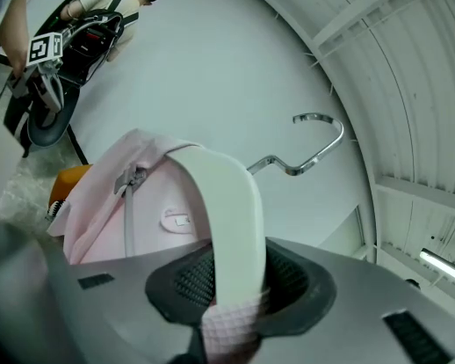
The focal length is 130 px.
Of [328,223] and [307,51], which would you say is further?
[328,223]

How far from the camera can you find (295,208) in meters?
1.314

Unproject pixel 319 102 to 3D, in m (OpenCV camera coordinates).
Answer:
(0.902, -0.785, 0.986)

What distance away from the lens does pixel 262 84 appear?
0.930 metres

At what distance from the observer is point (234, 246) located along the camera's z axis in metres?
0.091

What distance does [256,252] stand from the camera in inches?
3.41

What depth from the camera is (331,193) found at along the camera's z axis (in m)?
1.290

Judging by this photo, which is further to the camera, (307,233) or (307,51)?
(307,233)

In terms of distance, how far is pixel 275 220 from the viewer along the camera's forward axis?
1.343 metres

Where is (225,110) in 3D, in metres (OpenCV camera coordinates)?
(-0.030, -0.586, 1.001)

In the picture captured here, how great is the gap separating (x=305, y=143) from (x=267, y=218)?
0.855m

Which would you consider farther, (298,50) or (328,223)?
(328,223)

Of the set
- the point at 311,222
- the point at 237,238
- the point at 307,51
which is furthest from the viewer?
the point at 311,222

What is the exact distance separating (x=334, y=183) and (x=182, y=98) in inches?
70.95

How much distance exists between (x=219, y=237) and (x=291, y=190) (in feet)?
4.350

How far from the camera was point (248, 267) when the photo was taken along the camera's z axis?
8.2 cm

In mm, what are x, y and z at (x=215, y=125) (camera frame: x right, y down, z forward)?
(-106, -465, 1040)

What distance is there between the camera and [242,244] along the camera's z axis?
9.1cm

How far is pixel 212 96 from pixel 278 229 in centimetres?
146.0

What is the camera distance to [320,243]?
152.2cm

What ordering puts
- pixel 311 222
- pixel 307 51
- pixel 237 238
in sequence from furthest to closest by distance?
pixel 311 222
pixel 307 51
pixel 237 238

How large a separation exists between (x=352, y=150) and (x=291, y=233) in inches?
49.49

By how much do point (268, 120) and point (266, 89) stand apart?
27.7 cm
